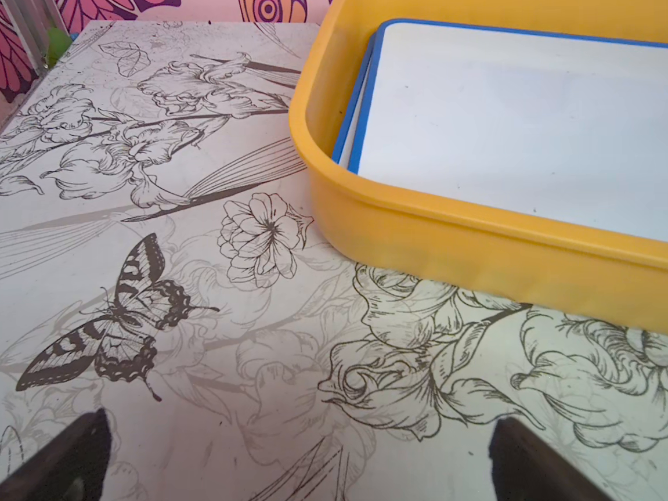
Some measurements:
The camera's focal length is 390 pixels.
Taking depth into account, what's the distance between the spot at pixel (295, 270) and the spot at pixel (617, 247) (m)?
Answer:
0.138 meters.
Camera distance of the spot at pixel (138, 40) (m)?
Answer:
0.344 meters.
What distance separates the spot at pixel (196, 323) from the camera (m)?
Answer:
0.192 meters.
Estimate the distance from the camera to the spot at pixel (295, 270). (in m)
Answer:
0.212 meters.
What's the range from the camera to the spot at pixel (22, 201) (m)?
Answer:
0.227 meters.
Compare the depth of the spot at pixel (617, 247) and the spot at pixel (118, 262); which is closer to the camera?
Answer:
The spot at pixel (617, 247).
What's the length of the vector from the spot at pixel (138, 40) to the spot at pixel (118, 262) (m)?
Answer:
0.246 meters.
